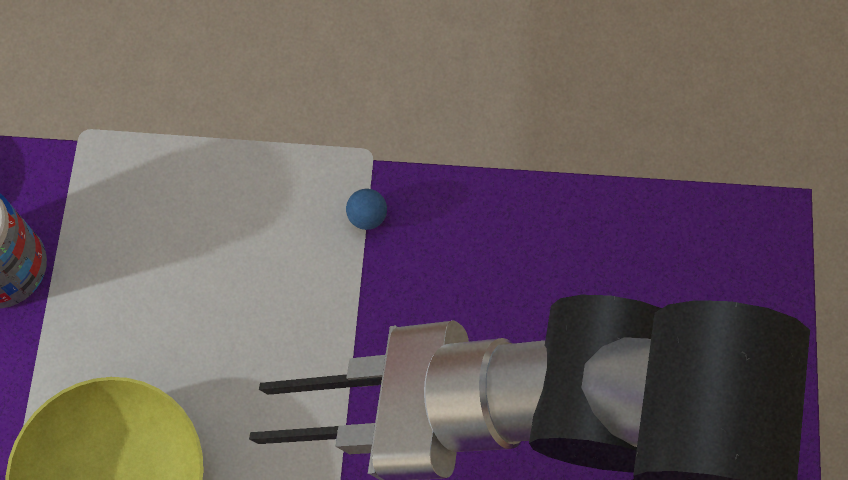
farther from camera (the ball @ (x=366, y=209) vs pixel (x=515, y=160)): pixel (x=515, y=160)
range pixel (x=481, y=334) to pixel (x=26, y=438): 0.4 m
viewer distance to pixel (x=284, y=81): 2.3 m
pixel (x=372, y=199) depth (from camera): 1.2 m
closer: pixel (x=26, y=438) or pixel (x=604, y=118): pixel (x=26, y=438)
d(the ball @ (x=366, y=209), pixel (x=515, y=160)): 1.0 m
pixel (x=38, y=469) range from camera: 1.1 m
